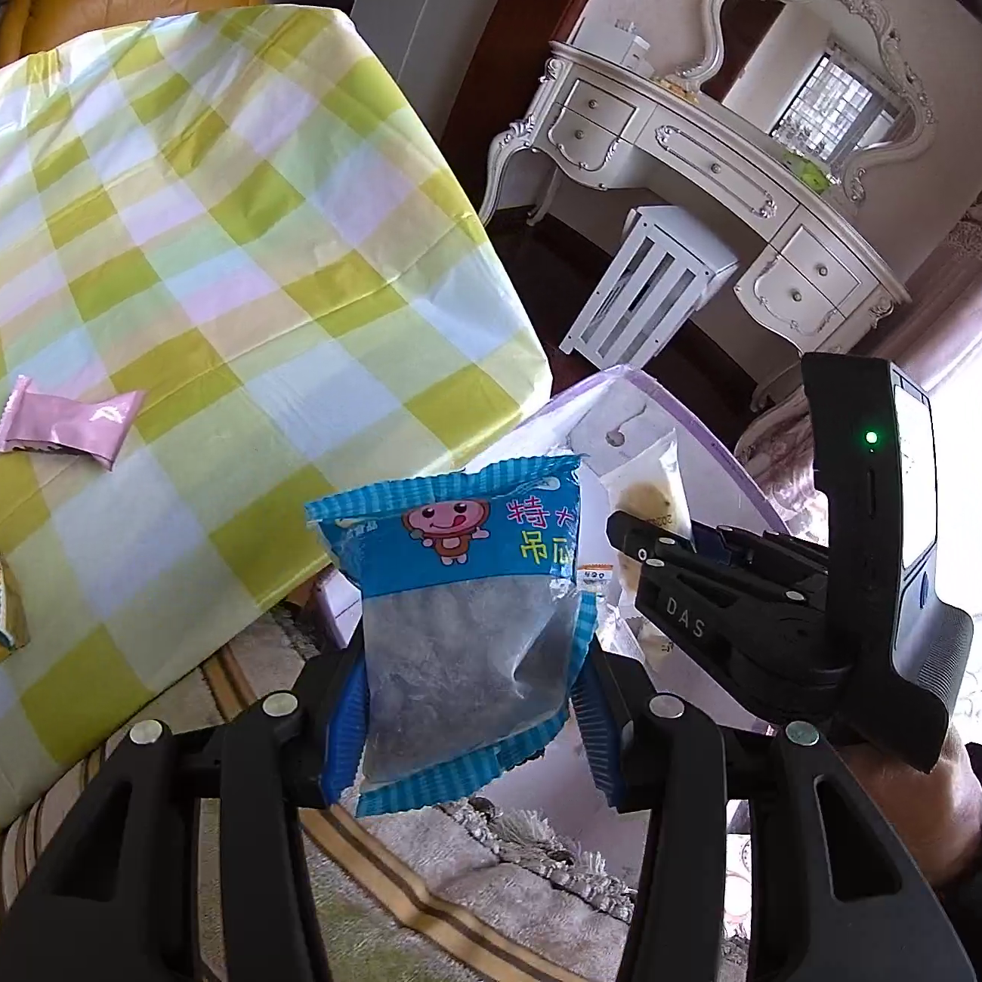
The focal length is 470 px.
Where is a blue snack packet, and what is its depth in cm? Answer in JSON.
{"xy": [467, 605], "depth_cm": 9.8}
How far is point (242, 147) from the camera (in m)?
0.232
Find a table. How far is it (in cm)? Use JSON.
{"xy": [187, 250], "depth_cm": 22.3}
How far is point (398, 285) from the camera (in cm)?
25.8
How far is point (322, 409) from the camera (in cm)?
20.6
